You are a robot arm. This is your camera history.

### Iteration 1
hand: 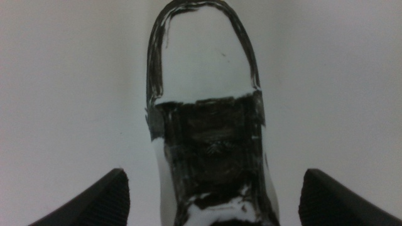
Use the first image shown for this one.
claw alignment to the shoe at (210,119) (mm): 3 to the left, then 32 up

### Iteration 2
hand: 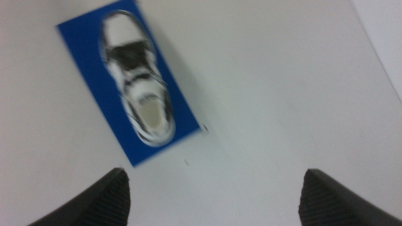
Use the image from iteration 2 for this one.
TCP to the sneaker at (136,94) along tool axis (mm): 188
